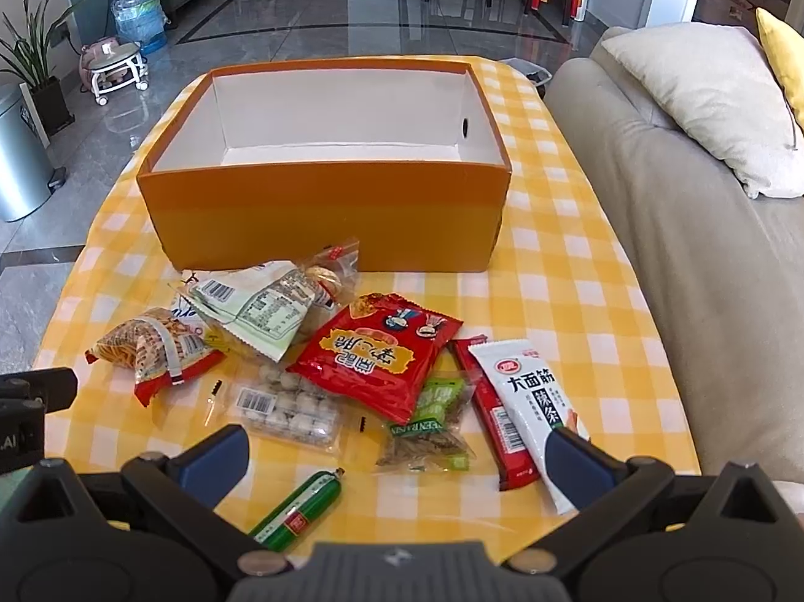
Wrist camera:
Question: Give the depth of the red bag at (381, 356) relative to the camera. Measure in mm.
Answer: 314 millimeters

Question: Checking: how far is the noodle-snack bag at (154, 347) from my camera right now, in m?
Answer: 0.296 meters

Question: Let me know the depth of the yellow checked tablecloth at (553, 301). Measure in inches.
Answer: 15.6 inches

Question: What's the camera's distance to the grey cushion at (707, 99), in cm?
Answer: 55.2 centimeters

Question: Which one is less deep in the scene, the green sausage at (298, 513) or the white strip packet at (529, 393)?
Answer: The green sausage

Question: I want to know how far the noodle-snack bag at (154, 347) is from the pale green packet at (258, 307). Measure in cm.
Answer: 8.6 centimeters

